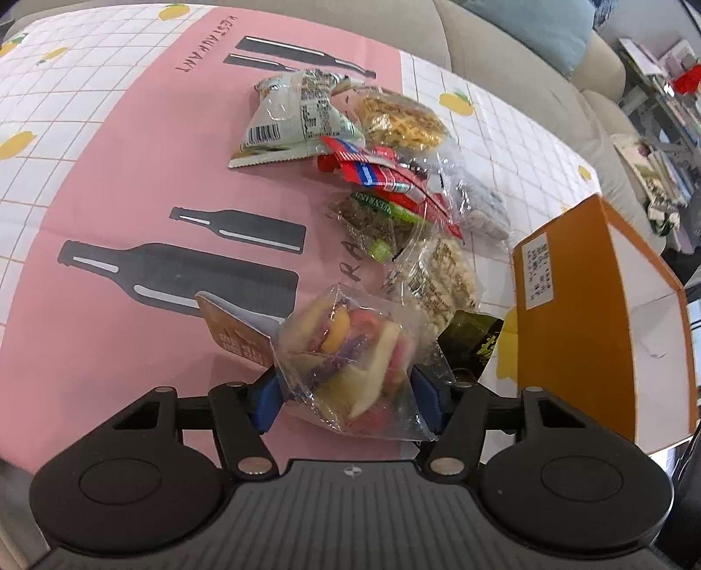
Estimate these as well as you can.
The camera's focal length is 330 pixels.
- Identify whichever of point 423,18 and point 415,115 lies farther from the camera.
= point 423,18
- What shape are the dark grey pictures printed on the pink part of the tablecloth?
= Bottle-shaped.
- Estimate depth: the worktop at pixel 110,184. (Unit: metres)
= 0.188
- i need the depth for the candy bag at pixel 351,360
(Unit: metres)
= 0.130
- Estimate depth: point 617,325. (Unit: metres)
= 0.172
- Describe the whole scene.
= A black gripper with blue tips is over a table covered with a patterned cloth, and it is holding a clear bag of colourful pieces. Several other packaged items lie in a line beyond it, with an open box to the right. A light-coloured sofa with a blue cushion is in the background.
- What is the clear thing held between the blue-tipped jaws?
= It is a clear plastic bag with colourful pieces inside, which look like candy.
